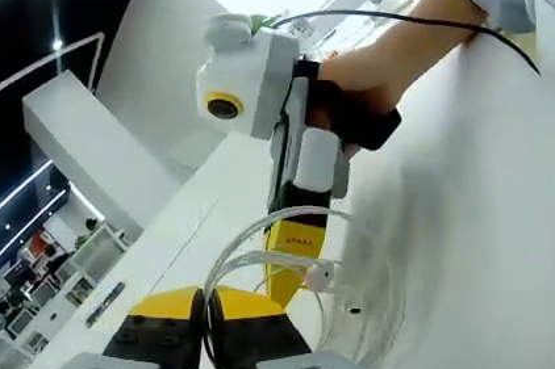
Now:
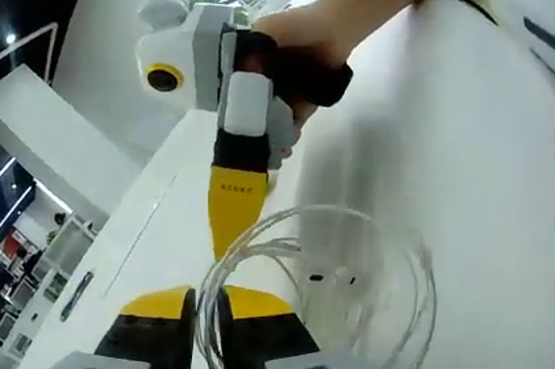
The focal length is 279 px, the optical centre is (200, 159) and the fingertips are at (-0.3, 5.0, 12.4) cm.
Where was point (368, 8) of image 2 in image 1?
[421, 50]
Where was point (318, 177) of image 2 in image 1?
[362, 218]
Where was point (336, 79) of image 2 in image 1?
[385, 124]
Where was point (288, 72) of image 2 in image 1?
[346, 118]
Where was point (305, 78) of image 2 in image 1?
[360, 123]
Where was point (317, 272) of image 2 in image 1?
[356, 306]
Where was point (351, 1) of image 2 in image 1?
[407, 44]
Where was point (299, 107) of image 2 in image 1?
[347, 144]
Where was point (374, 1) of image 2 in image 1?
[427, 43]
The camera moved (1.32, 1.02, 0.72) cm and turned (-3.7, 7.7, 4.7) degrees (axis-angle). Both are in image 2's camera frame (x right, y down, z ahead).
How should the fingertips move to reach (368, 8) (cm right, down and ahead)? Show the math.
In image 1: (421, 50)
Lens distortion: too large to triangulate
Depth by eye ≈ 17.2 cm
Right of the camera ≈ 13.7 cm
Down from the camera ≈ -12.3 cm
From the fingertips = (right, down, depth) - fingertips = (13.7, -12.3, 17.2) - (-0.3, 5.0, 12.4) = (14.0, -17.3, 4.8) cm
Between the fingers? no
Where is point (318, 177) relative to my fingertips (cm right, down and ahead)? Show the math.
In image 1: (362, 218)
Lens distortion: too large to triangulate
Depth by eye ≈ 20.5 cm
Right of the camera ≈ 9.3 cm
Down from the camera ≈ 1.4 cm
From the fingertips = (right, down, depth) - fingertips = (9.3, 1.4, 20.5) - (-0.3, 5.0, 12.4) = (9.6, -3.6, 8.1) cm
Between the fingers? no
